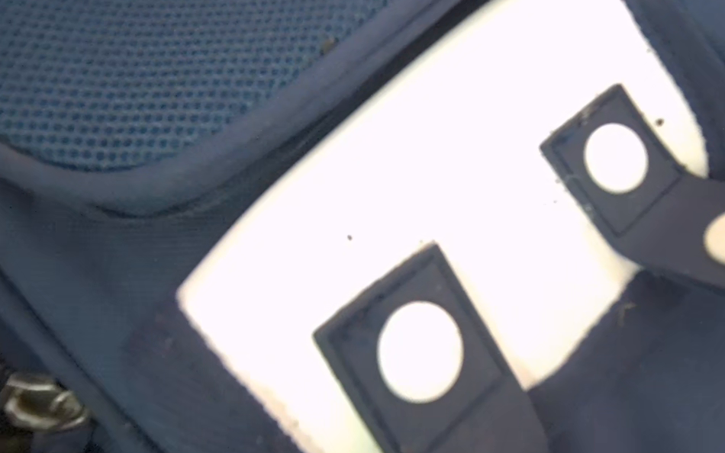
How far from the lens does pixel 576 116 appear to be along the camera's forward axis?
103 millimetres

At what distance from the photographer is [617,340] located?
0.10 metres

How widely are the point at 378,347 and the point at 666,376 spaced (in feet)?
0.21

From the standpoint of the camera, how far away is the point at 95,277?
10.5 centimetres

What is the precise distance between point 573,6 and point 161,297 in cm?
10.2

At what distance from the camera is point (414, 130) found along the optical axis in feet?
0.32

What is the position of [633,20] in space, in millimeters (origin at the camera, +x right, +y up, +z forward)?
(60, 43, 108)

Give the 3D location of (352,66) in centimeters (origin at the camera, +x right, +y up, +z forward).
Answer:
(-0.1, 2.9, 10.2)

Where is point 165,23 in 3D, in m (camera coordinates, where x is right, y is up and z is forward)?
(-0.036, 0.036, 0.102)

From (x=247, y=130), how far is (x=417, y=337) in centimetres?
4.6

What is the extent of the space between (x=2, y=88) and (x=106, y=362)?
0.160 feet

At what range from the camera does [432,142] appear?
0.10m

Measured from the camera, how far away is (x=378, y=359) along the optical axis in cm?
8.9

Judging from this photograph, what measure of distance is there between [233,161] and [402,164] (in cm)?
3.1

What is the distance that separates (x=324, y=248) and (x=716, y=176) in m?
0.08

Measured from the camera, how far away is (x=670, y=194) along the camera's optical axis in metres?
0.10

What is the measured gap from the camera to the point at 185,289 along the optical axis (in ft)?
0.31

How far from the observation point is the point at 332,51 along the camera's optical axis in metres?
0.10
